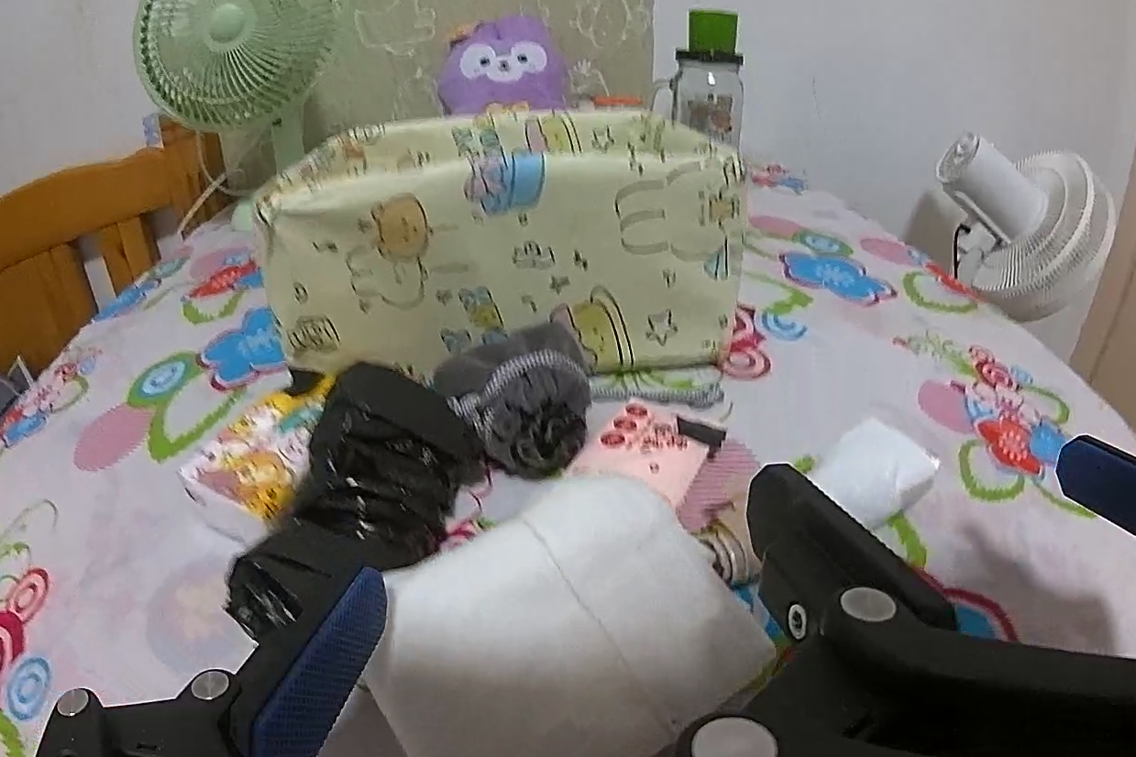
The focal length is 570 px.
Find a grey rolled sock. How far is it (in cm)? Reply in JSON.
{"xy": [528, 396], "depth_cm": 18.2}
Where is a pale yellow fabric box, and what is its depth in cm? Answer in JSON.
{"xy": [505, 245], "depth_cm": 20.0}
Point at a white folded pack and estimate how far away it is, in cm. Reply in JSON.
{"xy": [569, 639], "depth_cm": 11.5}
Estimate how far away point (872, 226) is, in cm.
46.0
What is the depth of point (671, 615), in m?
0.124
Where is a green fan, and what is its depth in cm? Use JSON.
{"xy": [239, 34], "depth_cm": 31.0}
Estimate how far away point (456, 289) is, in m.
0.205
